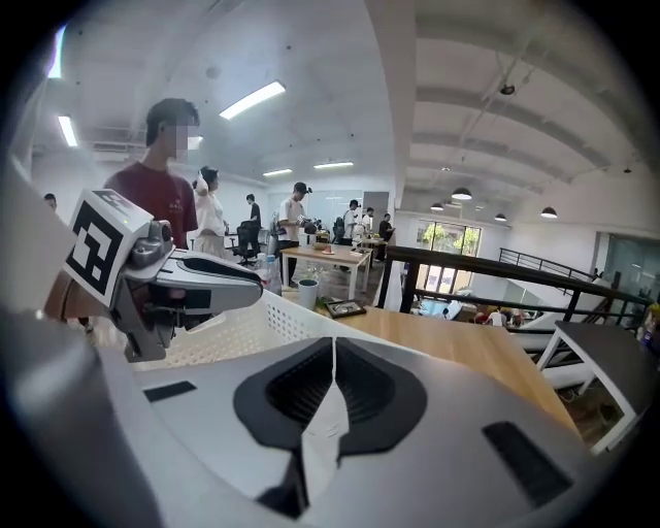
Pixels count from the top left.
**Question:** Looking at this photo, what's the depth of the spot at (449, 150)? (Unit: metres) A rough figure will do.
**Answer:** Roughly 2.9 m

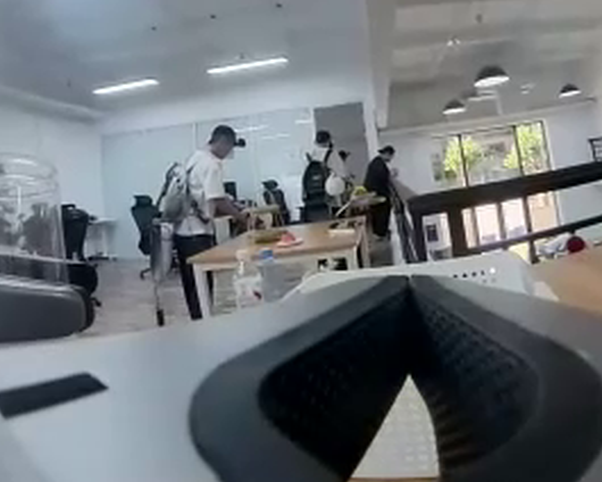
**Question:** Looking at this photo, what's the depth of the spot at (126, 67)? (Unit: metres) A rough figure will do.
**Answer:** Roughly 5.6 m

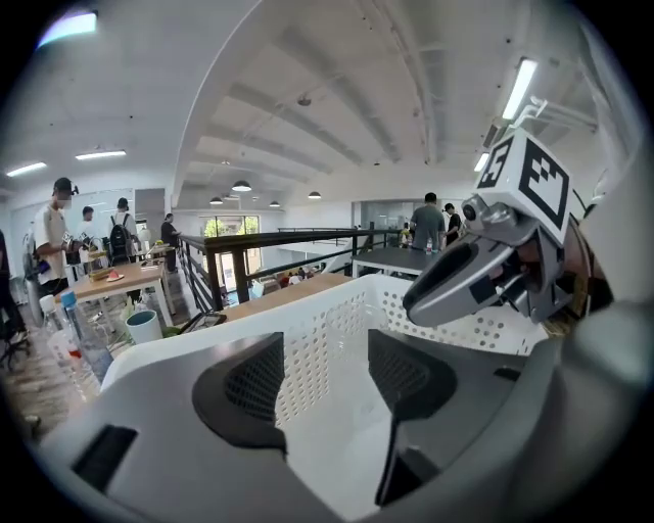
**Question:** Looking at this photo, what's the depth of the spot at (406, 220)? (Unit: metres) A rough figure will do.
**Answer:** Roughly 5.2 m

